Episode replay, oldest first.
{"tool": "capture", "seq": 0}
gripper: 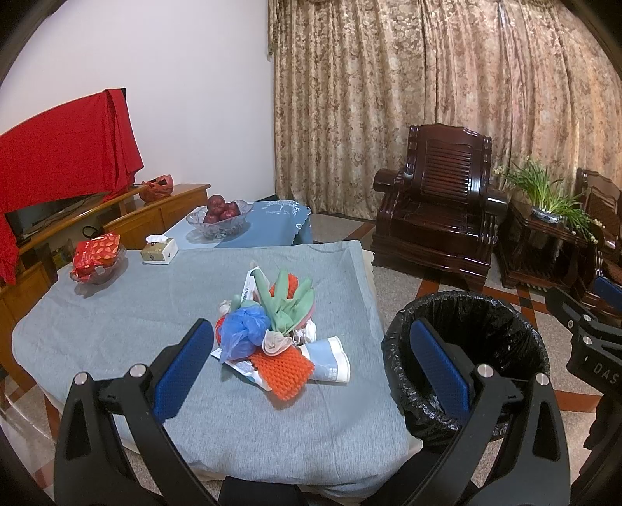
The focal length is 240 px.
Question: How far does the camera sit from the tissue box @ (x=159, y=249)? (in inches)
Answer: 26.2 in.

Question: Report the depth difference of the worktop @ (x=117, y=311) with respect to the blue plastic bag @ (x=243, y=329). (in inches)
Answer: 4.8 in.

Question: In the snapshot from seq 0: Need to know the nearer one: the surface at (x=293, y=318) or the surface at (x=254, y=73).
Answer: The surface at (x=293, y=318).

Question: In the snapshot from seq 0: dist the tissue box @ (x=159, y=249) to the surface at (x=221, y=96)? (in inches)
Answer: 74.4 in.

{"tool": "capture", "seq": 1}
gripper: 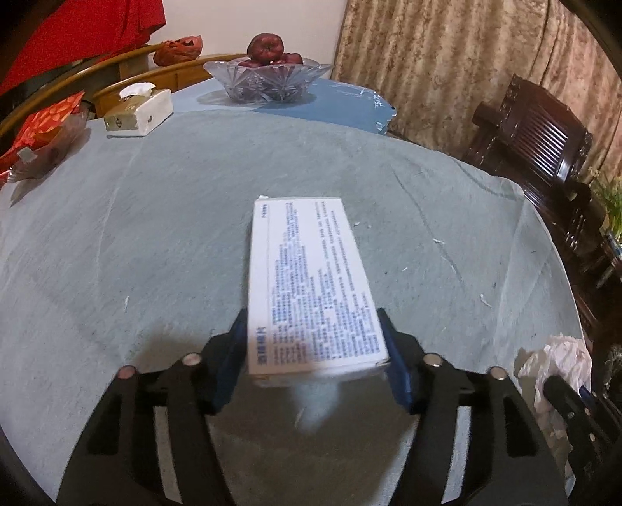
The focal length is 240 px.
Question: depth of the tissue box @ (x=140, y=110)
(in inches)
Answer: 9.6 in.

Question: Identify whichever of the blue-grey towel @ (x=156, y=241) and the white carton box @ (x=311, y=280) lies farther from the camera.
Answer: The blue-grey towel.

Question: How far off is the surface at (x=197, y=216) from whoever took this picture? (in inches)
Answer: 6.7 in.

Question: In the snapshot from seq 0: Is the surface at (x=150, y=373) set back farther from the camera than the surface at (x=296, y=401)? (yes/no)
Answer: No.

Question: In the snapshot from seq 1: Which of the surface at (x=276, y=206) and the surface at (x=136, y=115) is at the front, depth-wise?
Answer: The surface at (x=276, y=206).

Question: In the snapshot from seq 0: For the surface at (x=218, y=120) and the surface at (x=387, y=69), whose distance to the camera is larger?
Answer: The surface at (x=218, y=120).

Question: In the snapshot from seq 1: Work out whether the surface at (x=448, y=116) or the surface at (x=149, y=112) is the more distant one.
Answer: The surface at (x=448, y=116).

